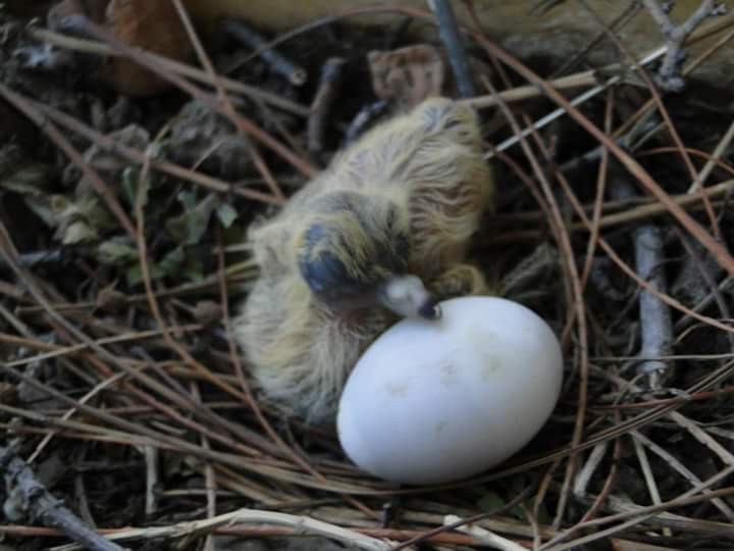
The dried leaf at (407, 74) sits 7.9 inches from the camera.
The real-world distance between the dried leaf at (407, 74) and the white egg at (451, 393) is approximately 2.5 inches.
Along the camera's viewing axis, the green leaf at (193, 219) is 8.0 inches out.
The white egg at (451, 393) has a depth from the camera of 6.2 inches.
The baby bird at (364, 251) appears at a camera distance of 6.7 inches.
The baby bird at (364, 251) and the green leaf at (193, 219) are 1.7 inches apart.
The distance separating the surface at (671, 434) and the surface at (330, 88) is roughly 3.1 inches.
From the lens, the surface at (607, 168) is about 7.5 inches away.
